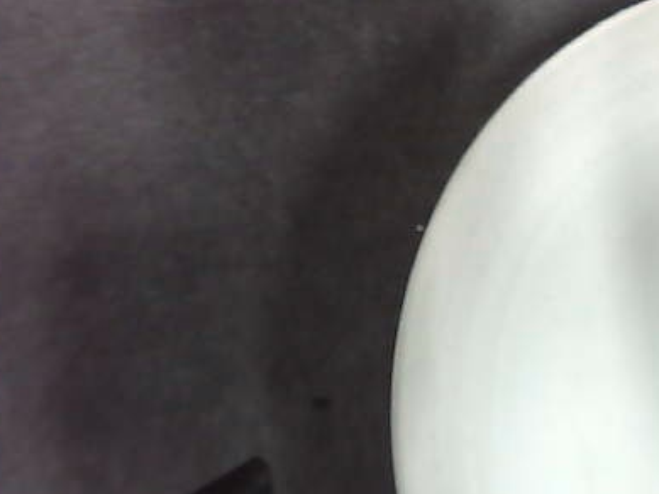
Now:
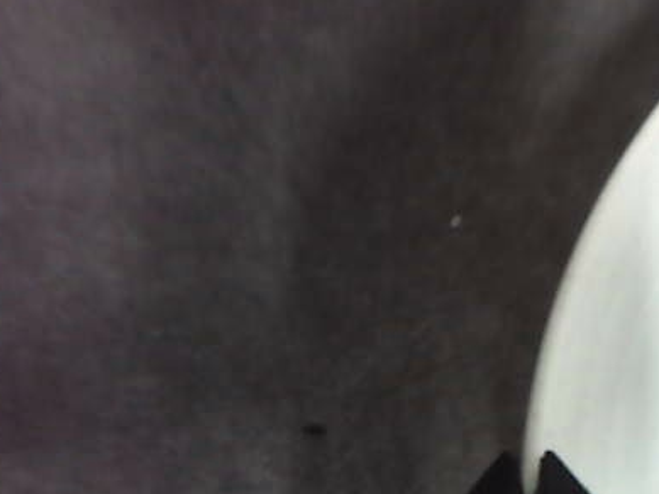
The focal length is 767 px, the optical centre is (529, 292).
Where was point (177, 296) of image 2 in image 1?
[205, 305]
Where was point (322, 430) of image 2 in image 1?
[328, 401]
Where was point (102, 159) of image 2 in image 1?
[141, 204]
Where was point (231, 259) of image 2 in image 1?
[245, 272]
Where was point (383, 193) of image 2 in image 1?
[361, 211]
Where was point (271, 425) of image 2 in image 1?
[287, 401]
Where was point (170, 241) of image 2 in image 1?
[197, 262]
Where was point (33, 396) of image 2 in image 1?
[97, 392]
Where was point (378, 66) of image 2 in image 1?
[348, 114]
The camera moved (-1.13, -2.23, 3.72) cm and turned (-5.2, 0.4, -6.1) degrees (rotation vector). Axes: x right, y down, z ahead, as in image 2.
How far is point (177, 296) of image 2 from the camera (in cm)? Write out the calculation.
Match in image 1: (205, 305)
Lens distortion: small
Corrected for the turn = (205, 305) rotated by (5.2, -0.4, 6.1) degrees = (201, 200)
Shift in y = 200 − 296 = -96 px
Pixels from centre = 200 − 292 = -92 px
Depth = (focal length × move down − pixels from centre × move ahead) / shift = (767 × (-2.23) − (-92) × 3.72) / (-96) = (-1710.41 − (-342.24)) / (-96) = -1368.17 / (-96) = 14.3 cm
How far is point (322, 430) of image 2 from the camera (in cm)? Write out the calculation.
Match in image 1: (328, 401)
Lens distortion: small
Corrected for the turn = (328, 401) rotated by (5.2, -0.4, 6.1) degrees = (317, 309)
Shift in y = 309 − 430 = -121 px
Pixels from centre = 309 − 292 = 17 px
Depth = (focal length × move down − pixels from centre × move ahead) / shift = (767 × (-2.23) − 17 × 3.72) / (-121) = (-1710.41 − 63.24) / (-121) = -1773.65 / (-121) = 14.7 cm
